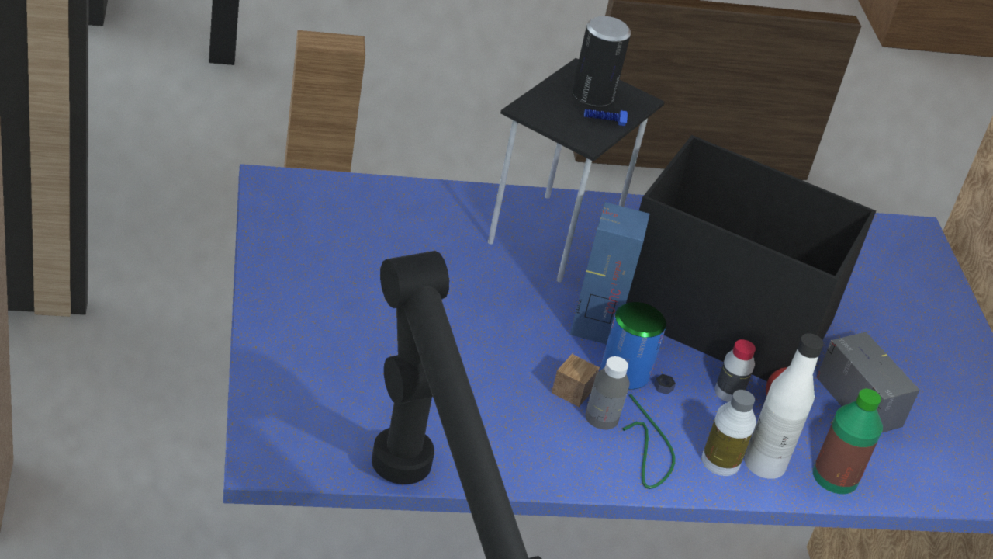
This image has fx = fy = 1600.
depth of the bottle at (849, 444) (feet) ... 7
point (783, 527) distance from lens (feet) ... 11
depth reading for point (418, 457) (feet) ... 7
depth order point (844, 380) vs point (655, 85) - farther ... point (655, 85)
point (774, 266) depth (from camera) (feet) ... 7
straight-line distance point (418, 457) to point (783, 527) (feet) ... 5
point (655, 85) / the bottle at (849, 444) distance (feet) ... 7
